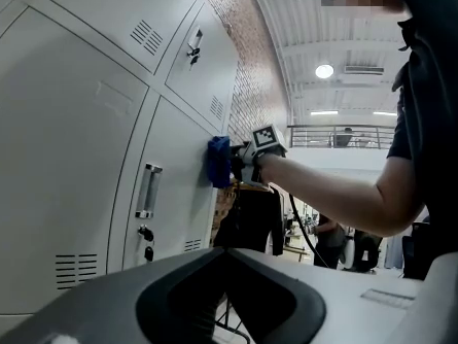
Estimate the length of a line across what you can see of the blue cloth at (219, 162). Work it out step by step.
Physical size ≈ 15.4 cm
Edges: (219, 137), (219, 187)
Apparent size = 187 - 137 = 50 px
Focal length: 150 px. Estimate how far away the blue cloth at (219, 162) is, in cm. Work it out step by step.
Depth = focal length · physical size / apparent size = 150 · 15.4 / 50 = 46.2 cm
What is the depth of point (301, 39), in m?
3.198
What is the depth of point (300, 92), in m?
4.557
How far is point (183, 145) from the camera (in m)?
0.368
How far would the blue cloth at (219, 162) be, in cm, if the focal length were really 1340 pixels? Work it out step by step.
Depth = focal length · physical size / apparent size = 1340 · 15.4 / 50 = 412.7 cm
